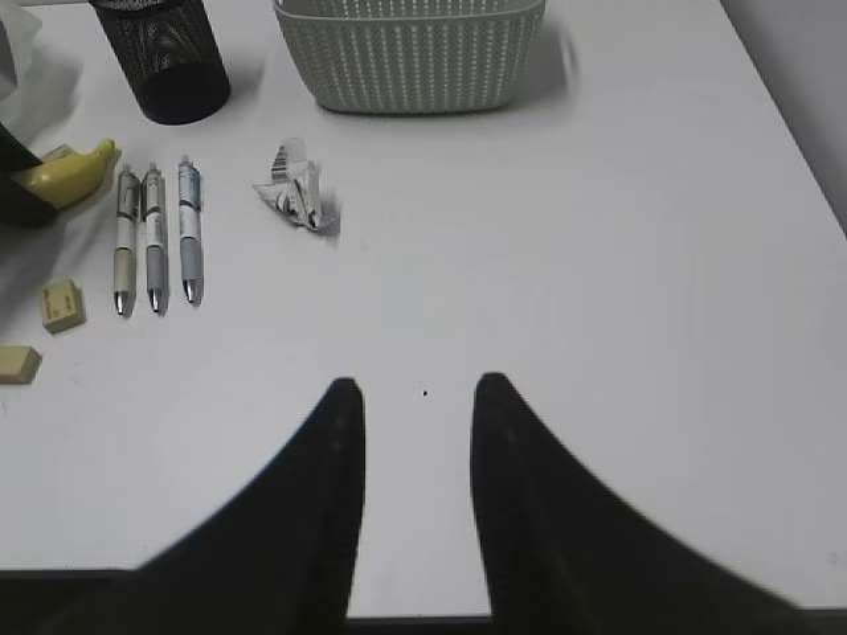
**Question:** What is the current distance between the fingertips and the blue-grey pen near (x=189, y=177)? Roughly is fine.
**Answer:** Distance is 17 inches.

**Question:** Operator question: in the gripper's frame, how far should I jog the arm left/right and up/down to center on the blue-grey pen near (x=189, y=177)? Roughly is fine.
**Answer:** The gripper should go 6 inches left and 2 inches down.

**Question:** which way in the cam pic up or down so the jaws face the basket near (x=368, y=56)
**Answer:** Needs to go up.

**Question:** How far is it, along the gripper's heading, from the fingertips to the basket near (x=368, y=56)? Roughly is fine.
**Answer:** 16 inches or so.

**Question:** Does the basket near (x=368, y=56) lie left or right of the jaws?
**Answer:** For the basket near (x=368, y=56), it's left.

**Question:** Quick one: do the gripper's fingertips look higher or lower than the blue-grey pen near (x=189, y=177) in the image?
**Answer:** The gripper's fingertips are lower in the image.

